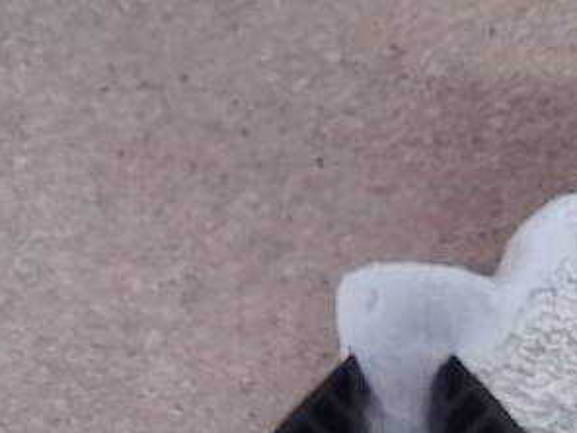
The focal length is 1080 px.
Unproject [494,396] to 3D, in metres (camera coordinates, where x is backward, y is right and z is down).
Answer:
(-0.121, 0.023, 0.021)

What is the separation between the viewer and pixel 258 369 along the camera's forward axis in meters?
0.133

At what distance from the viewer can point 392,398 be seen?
129 mm

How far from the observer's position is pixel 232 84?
5.14 inches

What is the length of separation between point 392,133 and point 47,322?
49 mm

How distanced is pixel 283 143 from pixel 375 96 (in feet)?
0.041

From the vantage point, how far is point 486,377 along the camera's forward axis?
0.418 ft

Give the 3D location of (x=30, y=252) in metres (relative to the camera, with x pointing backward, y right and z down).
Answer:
(-0.133, -0.033, 0.004)

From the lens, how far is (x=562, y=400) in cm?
12.7

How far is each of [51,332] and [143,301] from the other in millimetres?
13

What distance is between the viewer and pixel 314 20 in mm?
130

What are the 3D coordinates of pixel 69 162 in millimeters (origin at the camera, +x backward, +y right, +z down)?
(-132, -28, -7)

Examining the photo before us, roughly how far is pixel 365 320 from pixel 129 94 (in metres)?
0.040

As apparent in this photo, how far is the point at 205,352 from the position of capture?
0.437 feet

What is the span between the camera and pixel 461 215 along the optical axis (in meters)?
0.131

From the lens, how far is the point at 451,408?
0.401 feet

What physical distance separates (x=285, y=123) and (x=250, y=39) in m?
0.011
